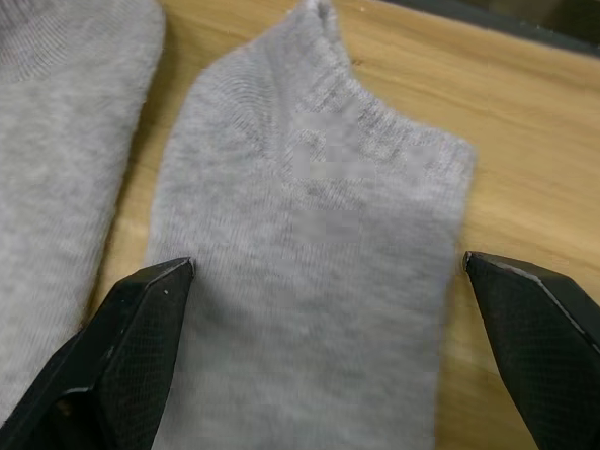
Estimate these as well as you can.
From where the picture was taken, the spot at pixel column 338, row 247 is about 4 inches away.
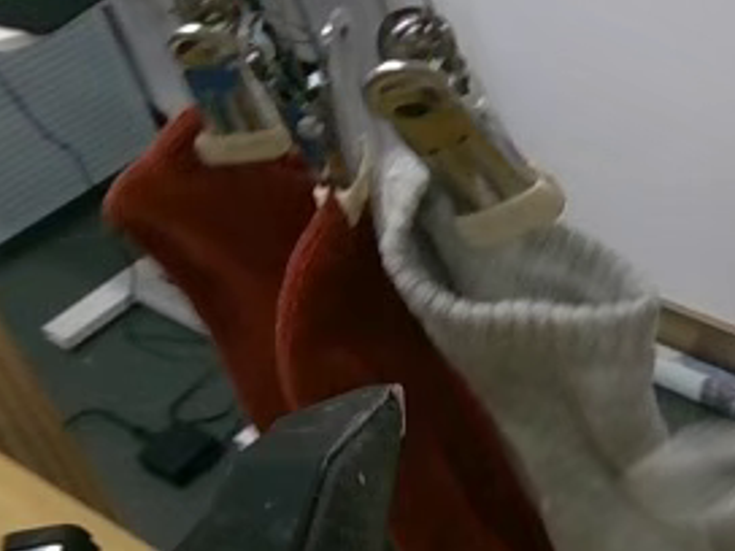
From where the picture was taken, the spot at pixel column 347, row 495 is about 3 inches away.
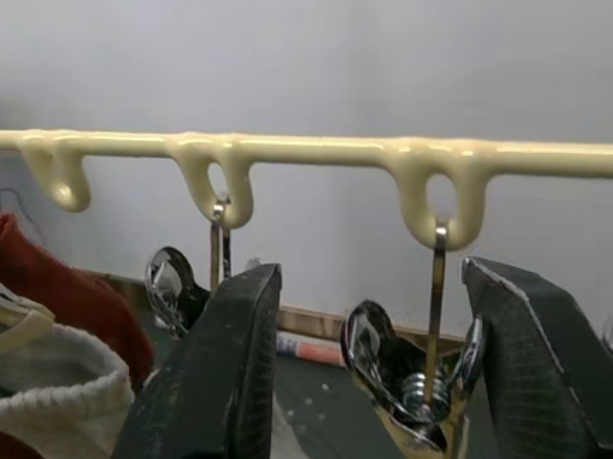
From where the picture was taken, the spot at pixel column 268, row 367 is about 3 inches away.
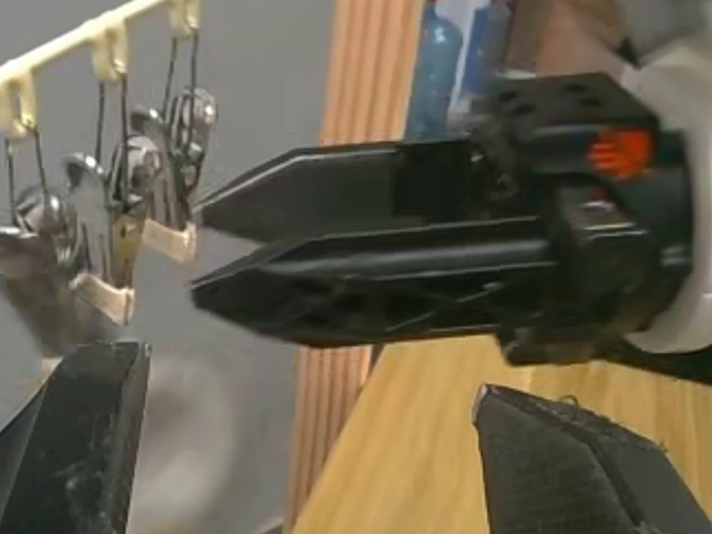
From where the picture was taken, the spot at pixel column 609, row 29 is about 7 inches away.
